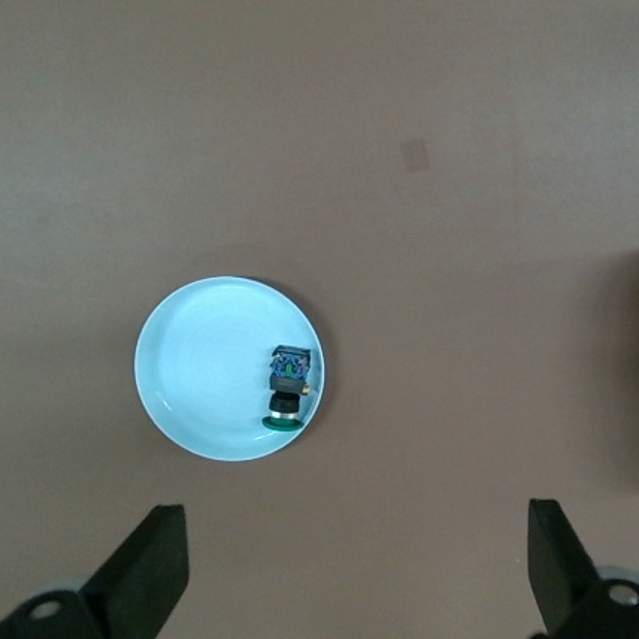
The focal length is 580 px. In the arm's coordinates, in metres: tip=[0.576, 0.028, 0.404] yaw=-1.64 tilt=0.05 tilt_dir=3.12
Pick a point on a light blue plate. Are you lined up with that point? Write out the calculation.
Light blue plate: pixel (208, 339)
Where the gripper would land: (386, 297)
Offset right in the picture ~ -0.178 m
Offset up in the picture ~ -0.037 m
Picture right, in the arm's axes = (cos(yaw), sin(yaw)) = (cos(-1.64), sin(-1.64)) = (-0.069, -0.998)
Picture up, in the arm's axes = (-sin(yaw), cos(yaw)) = (0.998, -0.069)
Move = offset right * picture right + offset up * picture up = -0.178 * (-0.069, -0.998) + (-0.037) * (0.998, -0.069) = (-0.025, 0.180) m
New position = tip + move = (0.576, 0.028) + (-0.025, 0.180) = (0.551, 0.208) m
Distance to move = sqrt((-0.025)**2 + 0.180**2) = 0.182 m
Lined up (within 0.02 m)? 0.182 >= 0.02, so no
